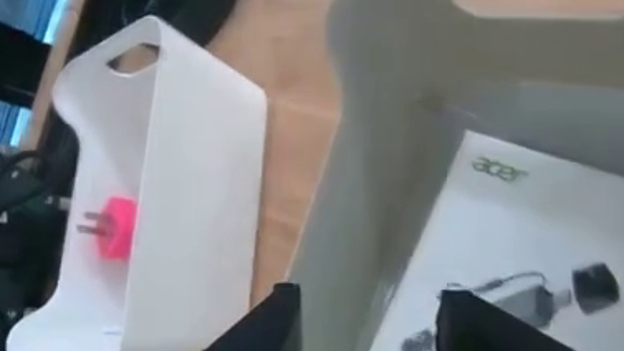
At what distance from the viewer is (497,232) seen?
0.612 feet

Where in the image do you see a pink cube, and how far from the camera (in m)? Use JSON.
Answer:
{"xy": [118, 222], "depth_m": 0.351}

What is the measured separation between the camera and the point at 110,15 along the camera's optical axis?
1.664ft

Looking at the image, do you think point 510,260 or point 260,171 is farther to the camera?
point 260,171

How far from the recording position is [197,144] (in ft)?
0.95

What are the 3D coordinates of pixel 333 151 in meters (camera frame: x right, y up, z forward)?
(0.009, 0.009, 0.217)

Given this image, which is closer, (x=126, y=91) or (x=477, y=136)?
(x=477, y=136)

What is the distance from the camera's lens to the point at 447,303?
9.3 cm

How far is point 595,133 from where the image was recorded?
20.2 centimetres

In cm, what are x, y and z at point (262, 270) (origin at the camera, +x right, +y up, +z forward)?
(-2.9, -5.6, 31.1)

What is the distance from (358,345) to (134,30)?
0.21 meters

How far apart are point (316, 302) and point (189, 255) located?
0.09m

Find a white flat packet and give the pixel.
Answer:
(563,310)

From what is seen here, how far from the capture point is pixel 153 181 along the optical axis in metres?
0.26

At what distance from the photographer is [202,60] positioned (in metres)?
0.30

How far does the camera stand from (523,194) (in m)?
0.19

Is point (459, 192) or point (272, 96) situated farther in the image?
point (272, 96)

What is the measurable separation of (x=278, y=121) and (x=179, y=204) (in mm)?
91

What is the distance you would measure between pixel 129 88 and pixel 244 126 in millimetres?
102
